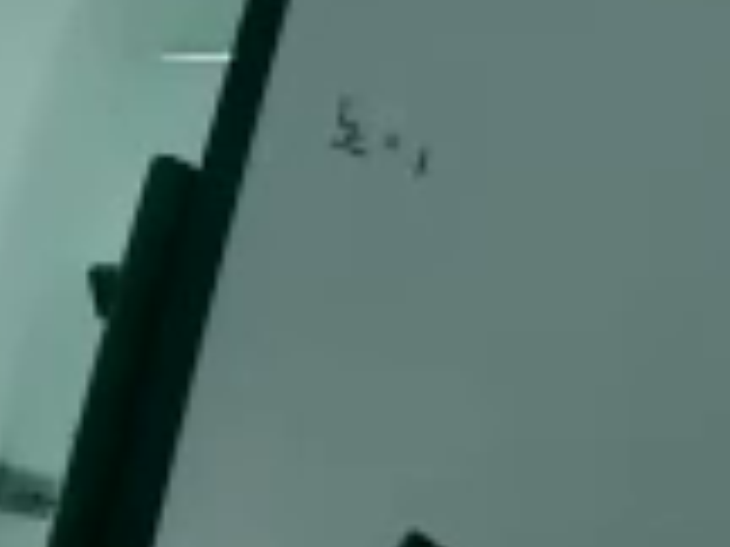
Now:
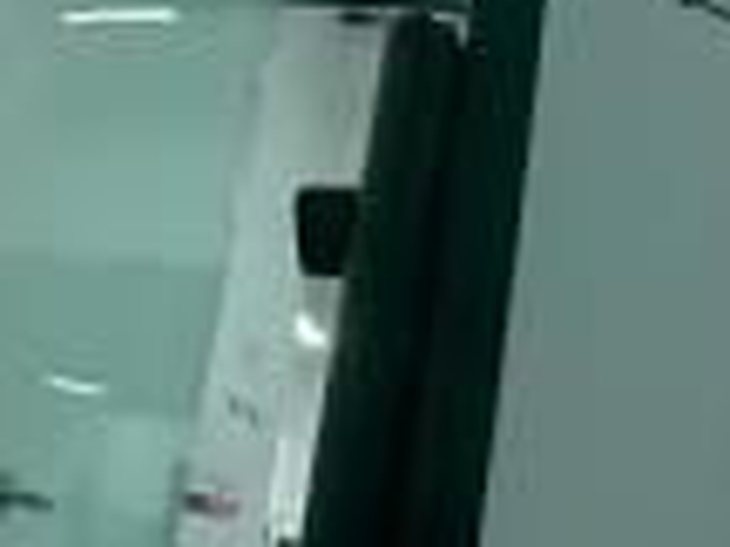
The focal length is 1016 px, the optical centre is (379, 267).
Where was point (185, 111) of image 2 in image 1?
hidden
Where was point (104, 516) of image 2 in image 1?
hidden
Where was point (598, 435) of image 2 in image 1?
[240, 416]
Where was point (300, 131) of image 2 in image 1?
hidden
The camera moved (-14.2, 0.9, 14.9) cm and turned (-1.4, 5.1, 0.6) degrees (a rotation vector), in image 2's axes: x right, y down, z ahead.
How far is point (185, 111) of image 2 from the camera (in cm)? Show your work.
Same point in image 1: hidden, so can't triangulate
Estimated depth ≈ 244.2 cm
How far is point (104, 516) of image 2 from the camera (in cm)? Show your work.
Same point in image 1: hidden, so can't triangulate
Estimated depth ≈ 210.5 cm
